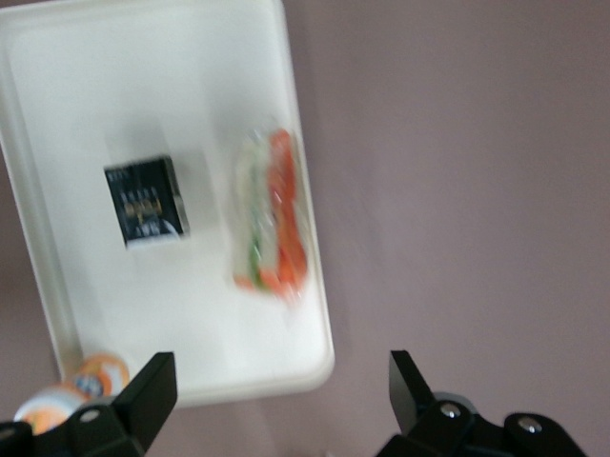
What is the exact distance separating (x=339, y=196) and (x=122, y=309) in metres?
0.238

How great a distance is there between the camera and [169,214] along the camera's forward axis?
1.031 feet

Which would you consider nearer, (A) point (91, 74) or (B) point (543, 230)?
(A) point (91, 74)

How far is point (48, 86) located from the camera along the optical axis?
0.327m

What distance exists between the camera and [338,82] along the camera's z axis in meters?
0.330

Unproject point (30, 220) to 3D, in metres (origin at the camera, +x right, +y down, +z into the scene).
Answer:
(-0.261, -0.008, 0.342)

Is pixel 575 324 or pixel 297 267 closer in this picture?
pixel 297 267

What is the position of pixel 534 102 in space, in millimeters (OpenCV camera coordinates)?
(206, -116, 333)

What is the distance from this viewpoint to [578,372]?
0.371 meters

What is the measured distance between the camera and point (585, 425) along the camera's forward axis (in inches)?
14.93

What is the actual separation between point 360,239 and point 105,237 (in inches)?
9.56

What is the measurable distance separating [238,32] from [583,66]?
1.022 ft

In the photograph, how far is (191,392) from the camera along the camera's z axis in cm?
36.9

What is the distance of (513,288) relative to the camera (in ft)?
1.176

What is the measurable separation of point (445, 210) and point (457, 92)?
108 millimetres

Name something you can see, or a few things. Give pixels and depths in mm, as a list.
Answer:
- small black box [147,203]: 312 mm
- orange-and-white cup [80,382]: 319 mm
- tray [76,96]: 329 mm
- sandwich [275,214]: 311 mm

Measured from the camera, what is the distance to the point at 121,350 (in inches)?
14.26

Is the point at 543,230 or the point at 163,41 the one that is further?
the point at 543,230
